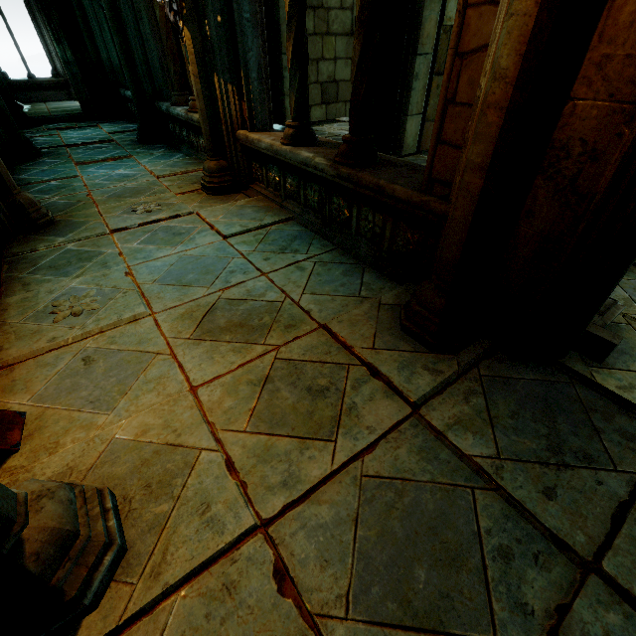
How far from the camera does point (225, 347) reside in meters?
2.25

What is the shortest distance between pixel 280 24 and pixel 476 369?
30.3ft

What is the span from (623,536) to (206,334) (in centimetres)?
247

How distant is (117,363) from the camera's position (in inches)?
84.3

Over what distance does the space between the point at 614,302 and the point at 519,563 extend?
214 centimetres

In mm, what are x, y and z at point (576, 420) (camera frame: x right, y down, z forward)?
(1458, 579, 1791)

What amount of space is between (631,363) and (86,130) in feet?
38.2

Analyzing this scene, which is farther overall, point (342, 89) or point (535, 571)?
point (342, 89)

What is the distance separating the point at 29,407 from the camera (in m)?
1.88

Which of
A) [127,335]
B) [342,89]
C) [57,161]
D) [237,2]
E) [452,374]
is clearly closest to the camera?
[452,374]

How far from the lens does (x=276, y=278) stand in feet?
9.59

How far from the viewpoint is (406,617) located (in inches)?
47.1

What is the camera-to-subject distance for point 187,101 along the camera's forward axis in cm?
606

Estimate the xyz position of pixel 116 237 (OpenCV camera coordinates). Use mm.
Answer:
(-2277, -916, 3598)

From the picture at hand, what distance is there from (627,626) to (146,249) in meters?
4.11

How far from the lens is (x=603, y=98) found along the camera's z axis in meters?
1.33

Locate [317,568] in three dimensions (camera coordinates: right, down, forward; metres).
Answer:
(0.00, 1.03, 1.31)

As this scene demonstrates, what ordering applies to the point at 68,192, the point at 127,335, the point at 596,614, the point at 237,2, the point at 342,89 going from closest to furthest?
the point at 596,614, the point at 127,335, the point at 237,2, the point at 68,192, the point at 342,89

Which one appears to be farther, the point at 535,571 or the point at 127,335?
the point at 127,335

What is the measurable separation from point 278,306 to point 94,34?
11205 mm

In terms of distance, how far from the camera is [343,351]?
87.1 inches

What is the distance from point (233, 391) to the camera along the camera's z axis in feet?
6.43

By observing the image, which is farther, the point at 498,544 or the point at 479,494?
the point at 479,494
